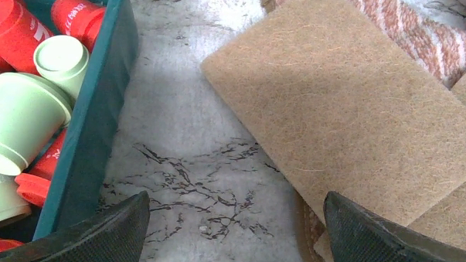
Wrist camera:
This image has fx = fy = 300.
> Is it the dark teal storage basket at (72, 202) or the green-lidded white cup at (31, 107) that's closer to the gripper fingers? Return JSON.
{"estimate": "dark teal storage basket"}
